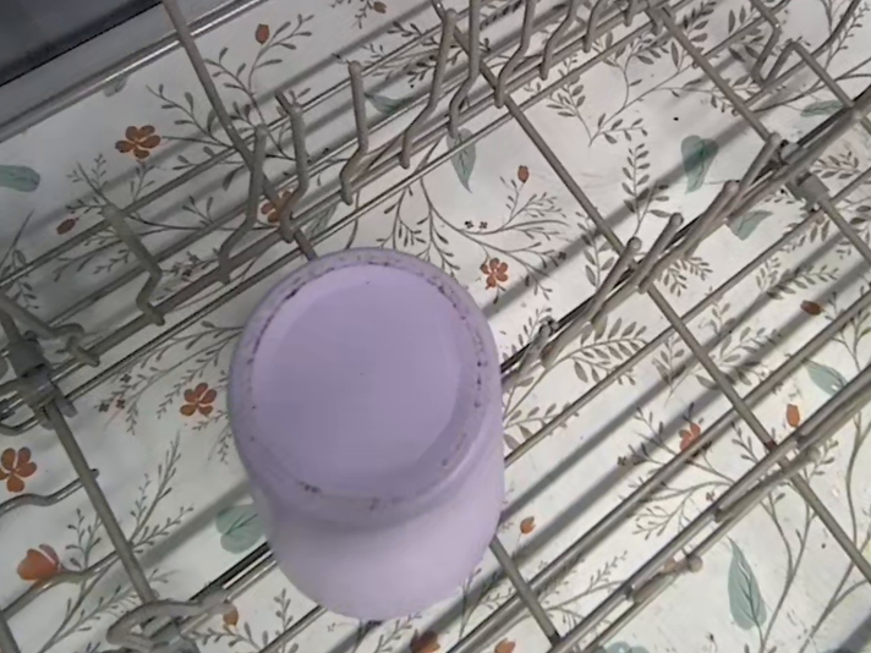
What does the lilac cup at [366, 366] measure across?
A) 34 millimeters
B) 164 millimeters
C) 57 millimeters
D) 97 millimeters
C

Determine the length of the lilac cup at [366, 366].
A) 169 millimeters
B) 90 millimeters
B

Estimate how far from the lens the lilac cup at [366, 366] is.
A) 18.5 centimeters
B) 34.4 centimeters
A

